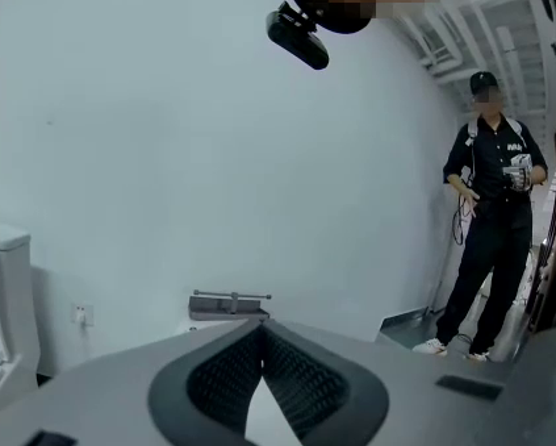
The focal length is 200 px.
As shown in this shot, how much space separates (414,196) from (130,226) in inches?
63.33

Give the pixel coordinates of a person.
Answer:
(490,233)

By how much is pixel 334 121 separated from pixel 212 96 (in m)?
0.558

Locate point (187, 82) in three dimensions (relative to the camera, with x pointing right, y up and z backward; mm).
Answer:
(-301, 489, -556)

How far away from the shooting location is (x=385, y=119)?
1063 millimetres

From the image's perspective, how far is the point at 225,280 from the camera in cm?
68.9

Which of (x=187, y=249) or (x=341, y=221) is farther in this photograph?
(x=341, y=221)

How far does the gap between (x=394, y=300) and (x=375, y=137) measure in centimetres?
108.4

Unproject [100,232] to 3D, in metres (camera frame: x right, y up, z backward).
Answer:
(-0.550, -0.029, -0.479)

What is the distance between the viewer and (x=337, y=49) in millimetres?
858

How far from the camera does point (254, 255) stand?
73.4cm

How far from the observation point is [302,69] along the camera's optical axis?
2.514 ft

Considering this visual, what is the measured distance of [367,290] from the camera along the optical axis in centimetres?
108.5

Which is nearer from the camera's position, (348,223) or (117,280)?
(117,280)

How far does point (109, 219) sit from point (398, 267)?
1.561 meters

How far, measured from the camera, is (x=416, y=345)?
3.646ft

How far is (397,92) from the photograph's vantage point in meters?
1.133

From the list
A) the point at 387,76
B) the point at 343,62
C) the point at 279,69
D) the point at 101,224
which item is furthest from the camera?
the point at 387,76
